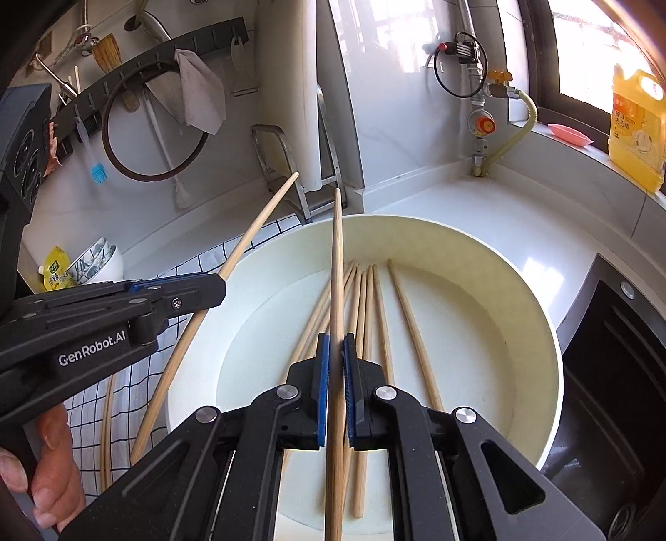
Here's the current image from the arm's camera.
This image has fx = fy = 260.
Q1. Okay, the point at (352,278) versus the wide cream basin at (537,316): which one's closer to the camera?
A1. Going with the wide cream basin at (537,316).

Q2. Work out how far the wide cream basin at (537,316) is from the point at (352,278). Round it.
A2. Roughly 18 centimetres in a straight line.

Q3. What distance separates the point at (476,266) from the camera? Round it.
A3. It's 21 centimetres away.

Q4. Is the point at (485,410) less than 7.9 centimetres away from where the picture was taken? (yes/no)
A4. no

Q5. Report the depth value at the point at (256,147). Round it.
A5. 48 centimetres, roughly.

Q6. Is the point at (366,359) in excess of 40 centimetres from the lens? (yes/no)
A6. no

